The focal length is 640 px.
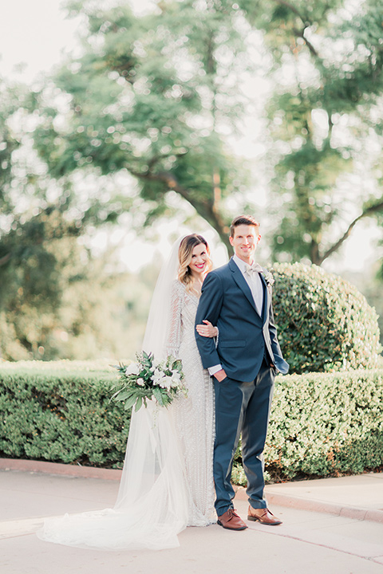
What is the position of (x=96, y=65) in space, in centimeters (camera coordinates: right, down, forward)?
(-304, -707, 2058)

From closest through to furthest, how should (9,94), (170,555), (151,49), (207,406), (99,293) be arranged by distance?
(170,555), (207,406), (151,49), (9,94), (99,293)

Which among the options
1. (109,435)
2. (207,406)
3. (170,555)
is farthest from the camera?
(109,435)

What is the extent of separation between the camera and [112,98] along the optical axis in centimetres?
1852

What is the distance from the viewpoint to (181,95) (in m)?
19.1

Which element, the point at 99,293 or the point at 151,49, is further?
the point at 99,293

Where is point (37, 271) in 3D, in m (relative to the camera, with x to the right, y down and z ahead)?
(-6.13, -0.62, 25.75)

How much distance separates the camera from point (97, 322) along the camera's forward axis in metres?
29.8

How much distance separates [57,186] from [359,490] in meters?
19.1

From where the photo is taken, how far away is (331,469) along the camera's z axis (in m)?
6.83

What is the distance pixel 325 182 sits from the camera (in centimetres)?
1988

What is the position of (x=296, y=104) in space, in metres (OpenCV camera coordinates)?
(3.34, -5.83, 20.52)

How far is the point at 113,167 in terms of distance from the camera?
65.5 feet

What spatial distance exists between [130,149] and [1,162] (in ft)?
22.2

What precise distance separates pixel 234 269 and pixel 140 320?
46136 mm

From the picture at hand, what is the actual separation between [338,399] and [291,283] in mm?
1461

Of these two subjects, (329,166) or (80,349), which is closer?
(329,166)

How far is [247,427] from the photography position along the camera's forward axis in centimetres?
505

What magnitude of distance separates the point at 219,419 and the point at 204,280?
42.1 inches

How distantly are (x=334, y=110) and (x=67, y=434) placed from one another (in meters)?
14.9

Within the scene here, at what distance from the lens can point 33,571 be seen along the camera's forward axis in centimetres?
389

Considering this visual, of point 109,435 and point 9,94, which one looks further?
point 9,94

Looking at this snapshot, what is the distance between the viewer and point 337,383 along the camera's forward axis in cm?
682
